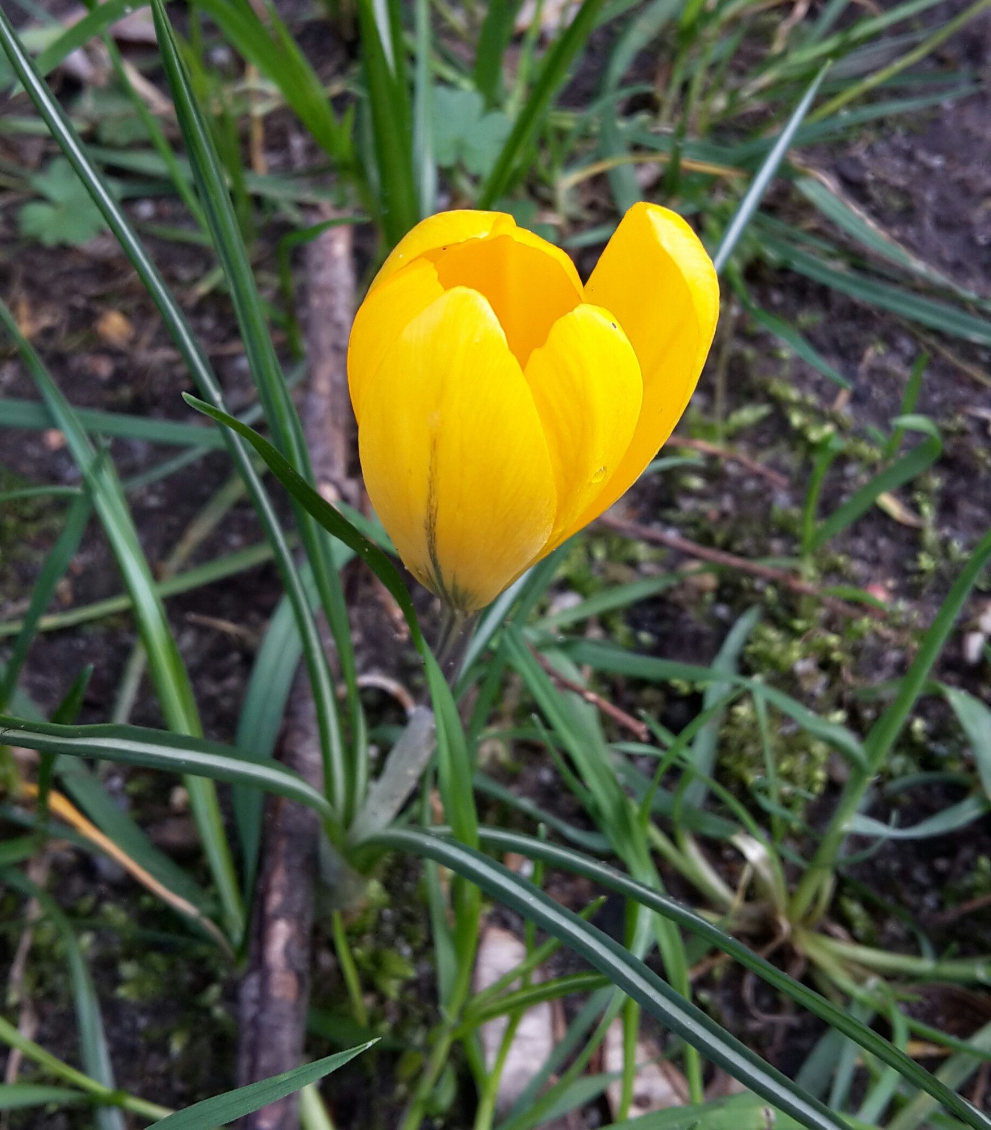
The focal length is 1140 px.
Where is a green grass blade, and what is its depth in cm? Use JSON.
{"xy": [323, 513], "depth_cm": 11.6}
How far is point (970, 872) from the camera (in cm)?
20.2
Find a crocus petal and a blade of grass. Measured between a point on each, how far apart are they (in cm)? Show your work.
Crocus petal: pixel (457, 452), depth ~ 11.0 cm
Blade of grass: pixel (766, 174), depth ~ 16.7 cm
Difference across the image ~ 6.3 cm
Depth difference = 16.7 - 11.0 = 5.7 cm
Straight-line distance = sqrt(difference across the image**2 + depth difference**2) = sqrt(6.3**2 + 5.7**2) = 8.5 cm
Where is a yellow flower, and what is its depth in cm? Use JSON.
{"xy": [517, 386], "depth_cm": 10.7}
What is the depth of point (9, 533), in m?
0.222
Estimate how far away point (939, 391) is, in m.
0.260
